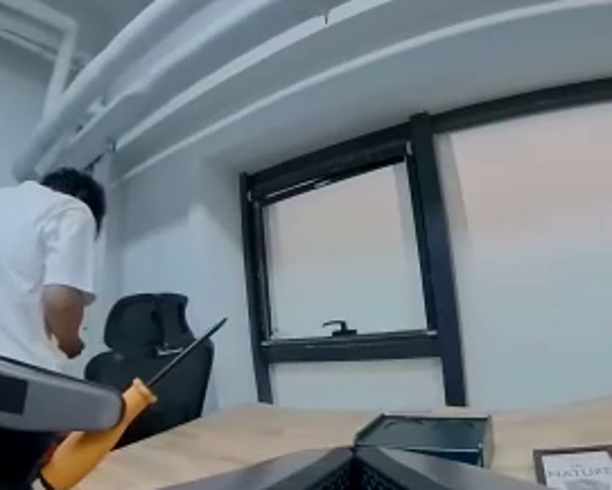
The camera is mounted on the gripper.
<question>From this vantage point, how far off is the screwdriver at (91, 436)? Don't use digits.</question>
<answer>eighteen centimetres</answer>
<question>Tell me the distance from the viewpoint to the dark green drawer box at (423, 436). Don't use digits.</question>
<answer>fifty-three centimetres</answer>
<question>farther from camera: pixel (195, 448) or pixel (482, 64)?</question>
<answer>pixel (482, 64)</answer>
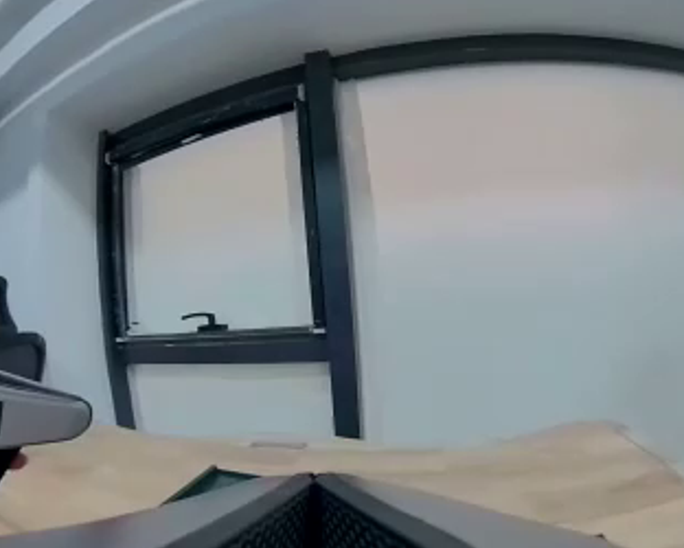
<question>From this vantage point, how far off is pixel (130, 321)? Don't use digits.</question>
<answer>one hundred ten centimetres</answer>
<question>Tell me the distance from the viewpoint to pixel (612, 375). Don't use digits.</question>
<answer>eighty centimetres</answer>
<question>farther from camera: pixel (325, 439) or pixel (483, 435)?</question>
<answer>pixel (483, 435)</answer>
